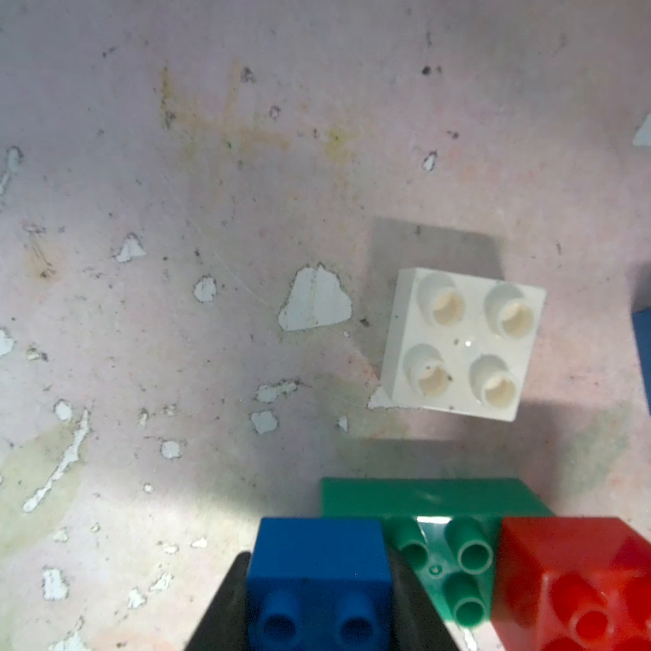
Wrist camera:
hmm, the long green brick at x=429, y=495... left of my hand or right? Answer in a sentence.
The lateral correction needed for the long green brick at x=429, y=495 is to the right.
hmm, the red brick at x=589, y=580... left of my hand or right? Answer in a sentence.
The lateral correction needed for the red brick at x=589, y=580 is to the right.
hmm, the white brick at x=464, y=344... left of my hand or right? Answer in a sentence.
The lateral correction needed for the white brick at x=464, y=344 is to the right.
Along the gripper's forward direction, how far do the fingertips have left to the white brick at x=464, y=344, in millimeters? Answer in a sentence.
Only counting the approach direction, the white brick at x=464, y=344 is forward of the fingertip plane by 13 millimeters.
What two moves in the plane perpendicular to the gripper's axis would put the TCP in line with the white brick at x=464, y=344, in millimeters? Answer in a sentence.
To line the gripper up with the white brick at x=464, y=344 in its own frame, it should move 33 millimeters to the right and 51 millimeters up.
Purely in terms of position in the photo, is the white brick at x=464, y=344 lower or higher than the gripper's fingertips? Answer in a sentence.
In the photo, the white brick at x=464, y=344 appears higher than the gripper's fingertips.
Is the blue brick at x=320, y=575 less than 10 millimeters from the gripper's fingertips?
no
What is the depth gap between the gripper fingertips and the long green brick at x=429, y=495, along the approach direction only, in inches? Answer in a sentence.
The long green brick at x=429, y=495 lies ahead of the gripper tips, along the gripper axis, by 0.3 inches.
